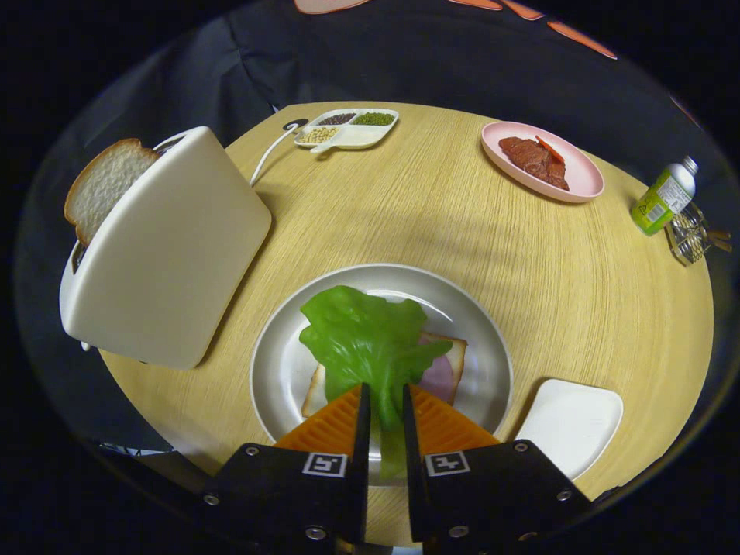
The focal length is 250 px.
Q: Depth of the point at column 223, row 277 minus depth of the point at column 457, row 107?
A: Approx. -23.3 cm.
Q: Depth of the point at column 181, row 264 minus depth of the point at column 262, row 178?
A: Approx. -18.0 cm.
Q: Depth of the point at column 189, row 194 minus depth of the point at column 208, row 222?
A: Approx. -3.1 cm.
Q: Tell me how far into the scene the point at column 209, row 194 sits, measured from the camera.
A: Approx. 16.7 cm.
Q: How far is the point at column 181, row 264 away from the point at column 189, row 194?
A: Approx. 6.3 cm.
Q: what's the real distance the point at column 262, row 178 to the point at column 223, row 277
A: Approx. 21.8 cm.
